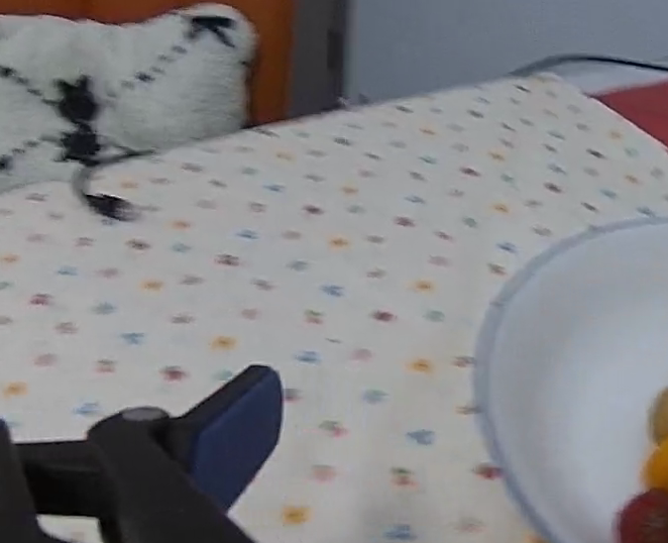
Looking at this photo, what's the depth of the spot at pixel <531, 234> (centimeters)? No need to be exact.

37 cm

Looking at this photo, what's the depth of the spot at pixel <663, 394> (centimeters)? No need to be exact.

25 cm

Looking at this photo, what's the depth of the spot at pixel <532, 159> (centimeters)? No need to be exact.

42 cm

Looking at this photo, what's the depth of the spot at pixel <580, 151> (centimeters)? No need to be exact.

43 cm

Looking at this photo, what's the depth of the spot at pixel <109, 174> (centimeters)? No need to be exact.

41 cm

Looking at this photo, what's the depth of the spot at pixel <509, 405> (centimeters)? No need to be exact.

24 cm

